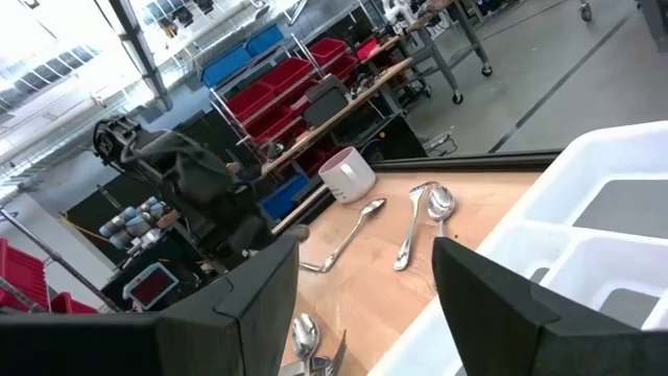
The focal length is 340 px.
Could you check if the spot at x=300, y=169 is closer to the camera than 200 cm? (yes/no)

No

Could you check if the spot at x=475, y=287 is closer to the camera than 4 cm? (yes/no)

No

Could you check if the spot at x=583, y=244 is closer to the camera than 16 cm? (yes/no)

No

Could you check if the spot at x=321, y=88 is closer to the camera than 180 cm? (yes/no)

No

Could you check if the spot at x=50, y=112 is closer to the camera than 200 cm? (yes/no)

No

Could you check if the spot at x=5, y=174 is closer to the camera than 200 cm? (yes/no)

No

